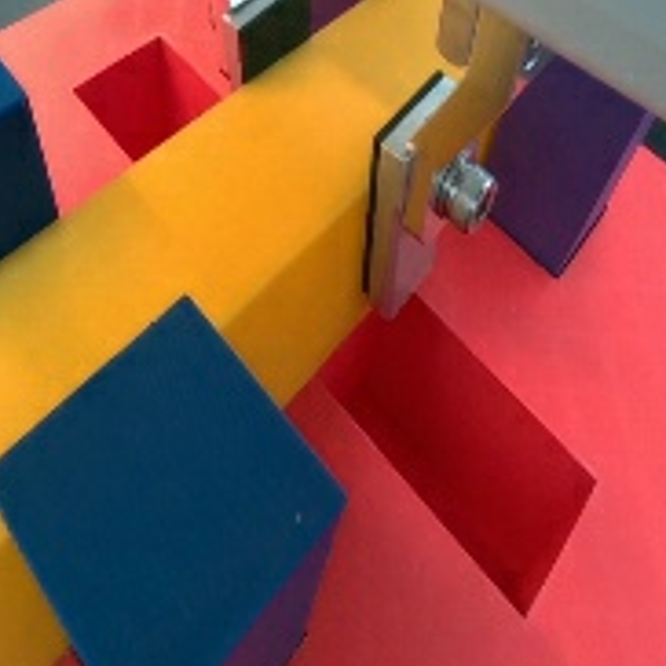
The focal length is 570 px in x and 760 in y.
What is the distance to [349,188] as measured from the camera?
115mm

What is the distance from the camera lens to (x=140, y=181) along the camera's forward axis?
11.0 cm

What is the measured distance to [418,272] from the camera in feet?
0.442

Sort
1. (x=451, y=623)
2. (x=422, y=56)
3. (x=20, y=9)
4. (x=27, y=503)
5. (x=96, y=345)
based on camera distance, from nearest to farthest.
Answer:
(x=27, y=503) < (x=96, y=345) < (x=451, y=623) < (x=422, y=56) < (x=20, y=9)

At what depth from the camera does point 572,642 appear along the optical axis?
0.120 m

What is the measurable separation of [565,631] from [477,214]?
6.8 centimetres

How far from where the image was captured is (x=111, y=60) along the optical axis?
179 mm

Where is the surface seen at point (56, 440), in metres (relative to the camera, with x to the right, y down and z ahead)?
(-0.033, 0.010, 0.065)

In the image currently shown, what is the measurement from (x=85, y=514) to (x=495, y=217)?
0.137 metres

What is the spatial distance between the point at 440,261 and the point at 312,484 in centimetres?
10.3

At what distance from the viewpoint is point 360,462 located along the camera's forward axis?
0.426ft

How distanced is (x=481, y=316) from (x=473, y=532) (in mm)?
57

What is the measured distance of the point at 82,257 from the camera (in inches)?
3.92

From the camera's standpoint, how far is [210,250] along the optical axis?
4.08 inches

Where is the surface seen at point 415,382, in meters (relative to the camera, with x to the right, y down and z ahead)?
(0.024, 0.011, 0.172)

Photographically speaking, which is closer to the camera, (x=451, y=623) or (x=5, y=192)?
(x=5, y=192)

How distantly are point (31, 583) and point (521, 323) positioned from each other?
0.124m

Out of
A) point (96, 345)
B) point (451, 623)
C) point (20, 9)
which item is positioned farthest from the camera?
point (20, 9)

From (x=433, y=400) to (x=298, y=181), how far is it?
0.076 meters

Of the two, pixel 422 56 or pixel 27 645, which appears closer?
pixel 27 645

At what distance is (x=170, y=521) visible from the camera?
6.4 centimetres

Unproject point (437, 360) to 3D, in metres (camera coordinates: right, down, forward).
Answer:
(0.029, 0.006, 0.161)
